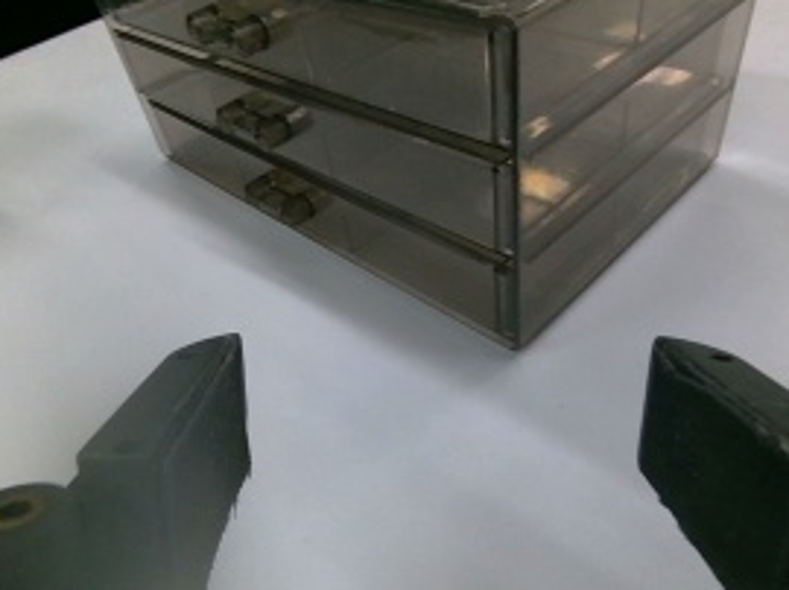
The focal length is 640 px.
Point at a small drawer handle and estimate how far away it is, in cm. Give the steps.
Pixel: (270, 121)
Edge pixels: (255, 141), (269, 97)
Size in the image = √((269 - 255)² + (141 - 97)²) = 46 px
True size ≈ 1.7 cm
Depth = focal length × true size / size in the image = 640 × 1.7 / 46 = 23.7 cm
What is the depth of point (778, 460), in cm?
6.9
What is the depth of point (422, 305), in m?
0.23
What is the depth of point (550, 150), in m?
0.17
